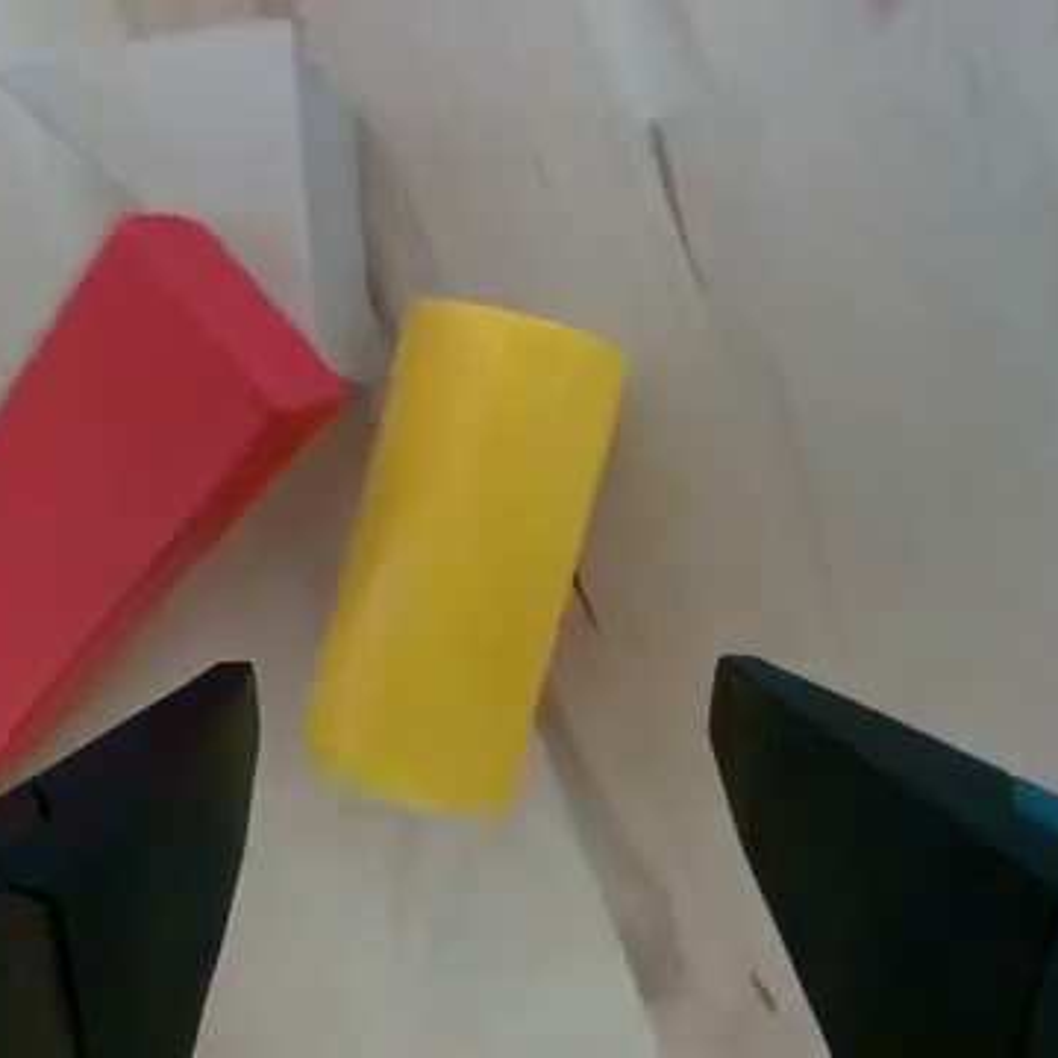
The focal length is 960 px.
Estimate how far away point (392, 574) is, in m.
0.11
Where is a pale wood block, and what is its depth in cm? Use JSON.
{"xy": [210, 148], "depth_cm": 11.2}
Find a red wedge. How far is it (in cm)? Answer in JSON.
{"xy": [77, 501], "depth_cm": 11.4}
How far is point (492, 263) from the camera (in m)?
0.14
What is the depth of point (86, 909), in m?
0.06
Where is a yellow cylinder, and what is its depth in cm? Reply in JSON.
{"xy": [465, 551], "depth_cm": 11.2}
